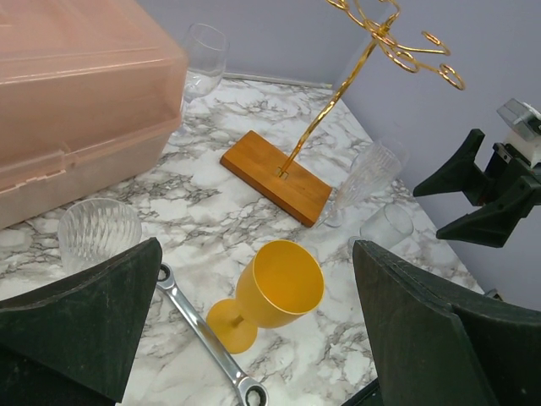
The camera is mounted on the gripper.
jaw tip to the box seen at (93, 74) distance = 283 millimetres
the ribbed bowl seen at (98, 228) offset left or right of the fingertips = 132 millimetres to the left
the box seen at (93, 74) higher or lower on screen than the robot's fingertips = higher
